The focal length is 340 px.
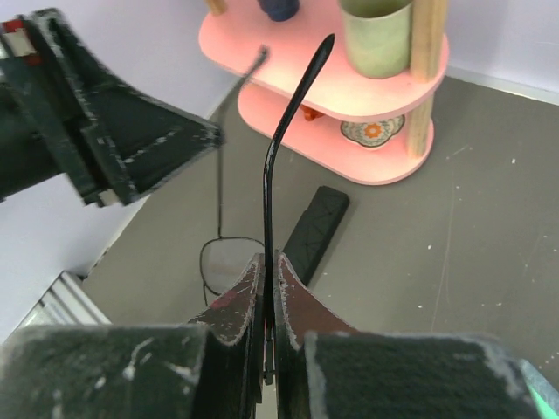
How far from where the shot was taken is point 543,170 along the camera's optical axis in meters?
0.501

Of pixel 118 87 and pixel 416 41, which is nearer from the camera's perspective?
pixel 118 87

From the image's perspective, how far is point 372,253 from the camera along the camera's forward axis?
0.530 meters

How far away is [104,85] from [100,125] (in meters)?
0.022

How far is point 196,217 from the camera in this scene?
0.658 metres

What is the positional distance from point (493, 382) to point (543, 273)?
0.539 meters

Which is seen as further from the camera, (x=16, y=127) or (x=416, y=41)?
(x=416, y=41)

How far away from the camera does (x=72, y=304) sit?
0.666 m

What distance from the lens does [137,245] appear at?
676 millimetres

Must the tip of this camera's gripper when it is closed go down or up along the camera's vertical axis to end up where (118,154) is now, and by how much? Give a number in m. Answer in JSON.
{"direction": "up", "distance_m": 0.053}

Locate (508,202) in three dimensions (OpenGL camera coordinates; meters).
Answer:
(0.338, 0.014, -0.499)

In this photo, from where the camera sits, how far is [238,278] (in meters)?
0.583

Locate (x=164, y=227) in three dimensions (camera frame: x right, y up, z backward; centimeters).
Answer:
(-22.6, -3.0, -67.3)

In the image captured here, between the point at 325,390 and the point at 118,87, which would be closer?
the point at 325,390

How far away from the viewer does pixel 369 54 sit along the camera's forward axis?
1.243 feet

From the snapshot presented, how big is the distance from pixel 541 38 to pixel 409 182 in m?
0.279

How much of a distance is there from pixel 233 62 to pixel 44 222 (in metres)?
0.459

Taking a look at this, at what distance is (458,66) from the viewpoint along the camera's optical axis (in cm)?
61.8

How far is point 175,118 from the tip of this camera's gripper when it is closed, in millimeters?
118

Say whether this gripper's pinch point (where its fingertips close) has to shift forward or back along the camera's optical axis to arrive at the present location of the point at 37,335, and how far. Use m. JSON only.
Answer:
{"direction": "back", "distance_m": 0.115}

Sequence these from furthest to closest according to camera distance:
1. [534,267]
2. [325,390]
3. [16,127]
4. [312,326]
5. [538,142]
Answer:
[538,142] > [534,267] > [16,127] > [312,326] > [325,390]

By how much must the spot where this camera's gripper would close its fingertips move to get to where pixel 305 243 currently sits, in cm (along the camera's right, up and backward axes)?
(4.4, -2.8, -38.7)

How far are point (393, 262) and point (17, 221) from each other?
63.9 centimetres

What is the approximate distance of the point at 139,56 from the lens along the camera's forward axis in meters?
0.626

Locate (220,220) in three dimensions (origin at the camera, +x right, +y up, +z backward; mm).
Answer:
(-110, -15, -639)

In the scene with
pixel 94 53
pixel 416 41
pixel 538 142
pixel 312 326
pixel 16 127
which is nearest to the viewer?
pixel 312 326

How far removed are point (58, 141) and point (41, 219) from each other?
0.568m
